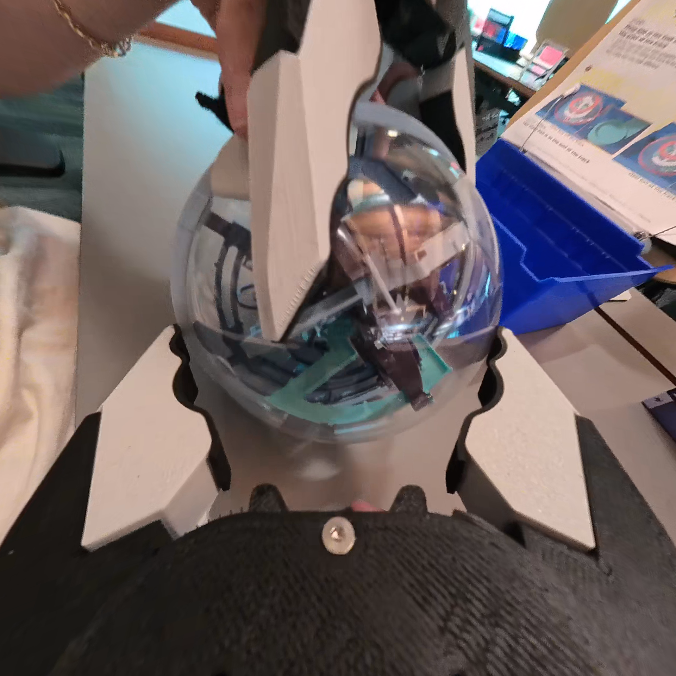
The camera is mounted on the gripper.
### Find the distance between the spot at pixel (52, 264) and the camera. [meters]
~0.26 m

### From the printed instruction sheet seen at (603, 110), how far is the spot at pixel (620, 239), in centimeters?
~18 cm

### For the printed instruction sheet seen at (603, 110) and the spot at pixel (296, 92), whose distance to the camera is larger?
the printed instruction sheet seen at (603, 110)

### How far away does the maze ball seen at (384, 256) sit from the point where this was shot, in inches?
~4 in

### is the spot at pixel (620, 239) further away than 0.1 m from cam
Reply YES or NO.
YES

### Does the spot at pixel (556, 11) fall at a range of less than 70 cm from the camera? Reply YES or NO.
NO

